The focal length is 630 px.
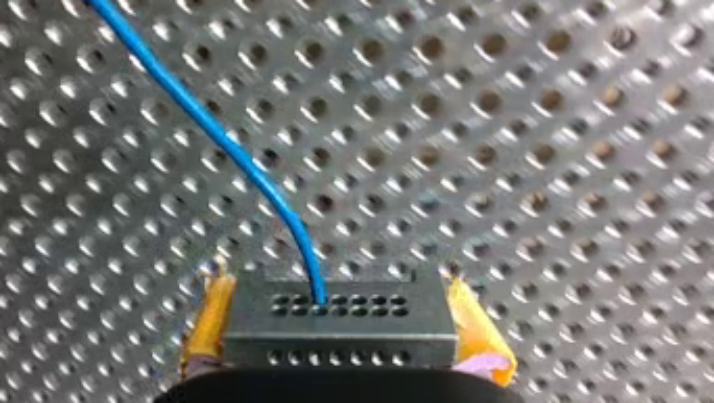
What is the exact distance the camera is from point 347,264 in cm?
25.7

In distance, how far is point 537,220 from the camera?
238 mm

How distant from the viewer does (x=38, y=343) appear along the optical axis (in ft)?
0.962

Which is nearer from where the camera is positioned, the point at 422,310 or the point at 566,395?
the point at 422,310

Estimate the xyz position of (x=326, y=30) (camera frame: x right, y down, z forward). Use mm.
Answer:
(-10, -57, 212)

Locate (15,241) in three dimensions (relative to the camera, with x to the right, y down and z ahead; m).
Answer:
(-0.146, 0.017, 0.265)

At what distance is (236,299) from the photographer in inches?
4.70

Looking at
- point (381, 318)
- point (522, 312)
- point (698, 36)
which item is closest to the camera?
point (381, 318)

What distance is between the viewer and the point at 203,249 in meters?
0.258

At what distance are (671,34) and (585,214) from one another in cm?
6.7

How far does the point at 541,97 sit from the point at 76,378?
9.79 inches

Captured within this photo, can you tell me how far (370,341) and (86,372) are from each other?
23.9 cm

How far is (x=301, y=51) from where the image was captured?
21.6cm

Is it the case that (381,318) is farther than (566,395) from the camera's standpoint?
No

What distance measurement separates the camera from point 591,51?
0.208m

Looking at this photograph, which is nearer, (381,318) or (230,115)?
(381,318)

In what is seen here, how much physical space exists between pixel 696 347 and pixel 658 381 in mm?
21

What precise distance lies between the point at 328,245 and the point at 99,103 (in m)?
0.103

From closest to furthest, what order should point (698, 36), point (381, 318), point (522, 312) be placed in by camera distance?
point (381, 318), point (698, 36), point (522, 312)

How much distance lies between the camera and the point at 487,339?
117 mm

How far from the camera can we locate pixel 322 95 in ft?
0.730

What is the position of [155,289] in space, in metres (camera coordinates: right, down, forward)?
(-0.088, 0.038, 0.271)

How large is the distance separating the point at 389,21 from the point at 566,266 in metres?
0.116
